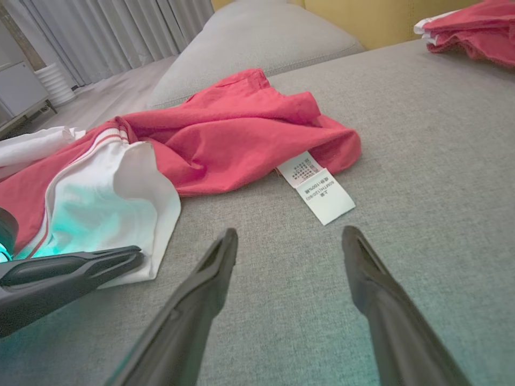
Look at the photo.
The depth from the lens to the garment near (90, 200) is 7.1 inches.
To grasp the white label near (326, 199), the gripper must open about 1.0 inches.
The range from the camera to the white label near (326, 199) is 6.7 inches.
